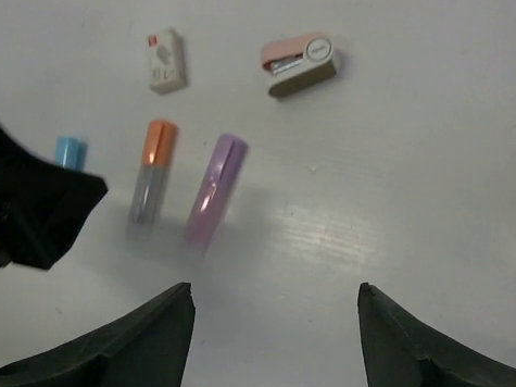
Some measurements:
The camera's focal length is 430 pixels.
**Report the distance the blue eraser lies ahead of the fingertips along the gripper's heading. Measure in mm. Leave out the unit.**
256

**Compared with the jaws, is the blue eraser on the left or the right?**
left

